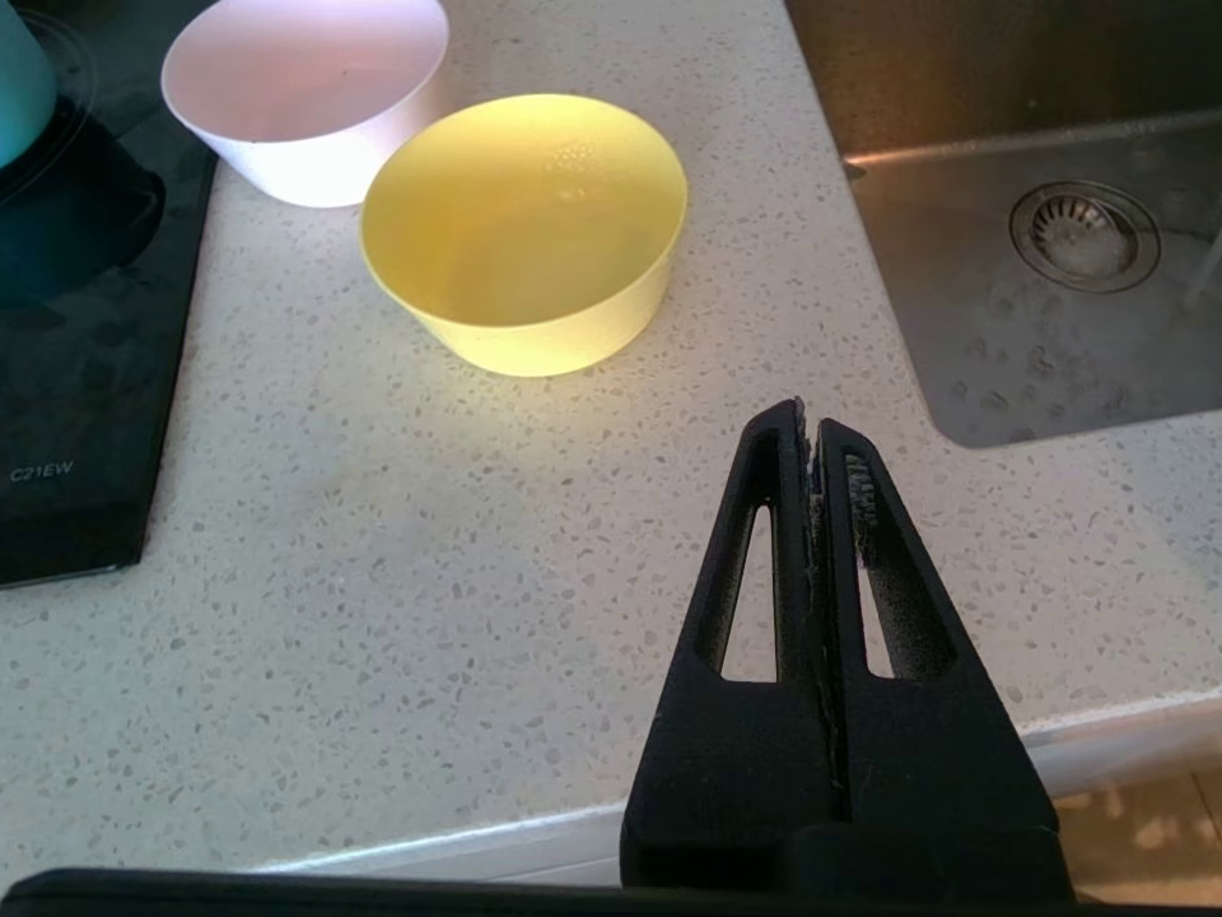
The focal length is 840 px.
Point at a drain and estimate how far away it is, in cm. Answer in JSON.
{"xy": [1082, 231], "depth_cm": 66.3}
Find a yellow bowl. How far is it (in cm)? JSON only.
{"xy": [528, 201], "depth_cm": 35.4}
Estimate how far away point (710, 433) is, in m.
0.31
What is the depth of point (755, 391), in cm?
31.9
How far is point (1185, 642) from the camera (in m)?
0.27
